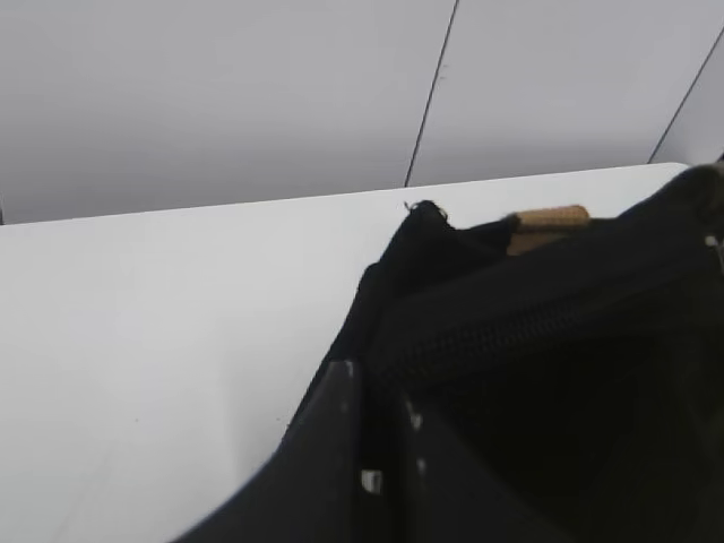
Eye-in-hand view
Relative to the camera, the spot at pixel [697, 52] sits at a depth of 68.1 centimetres.
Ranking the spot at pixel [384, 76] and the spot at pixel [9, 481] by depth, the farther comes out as the spot at pixel [384, 76].
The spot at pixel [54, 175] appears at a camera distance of 48.1 centimetres.
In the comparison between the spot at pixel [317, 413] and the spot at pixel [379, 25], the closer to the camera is the spot at pixel [317, 413].
